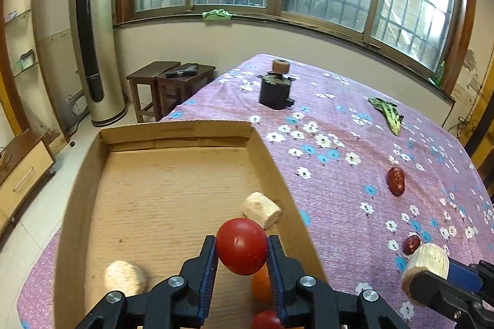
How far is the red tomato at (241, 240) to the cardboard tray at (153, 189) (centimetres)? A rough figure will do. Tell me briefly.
About 15 centimetres apart.
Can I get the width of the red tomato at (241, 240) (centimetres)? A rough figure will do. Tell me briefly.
3 centimetres wide.
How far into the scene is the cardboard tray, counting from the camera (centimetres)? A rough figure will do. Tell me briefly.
It's 22 centimetres away.
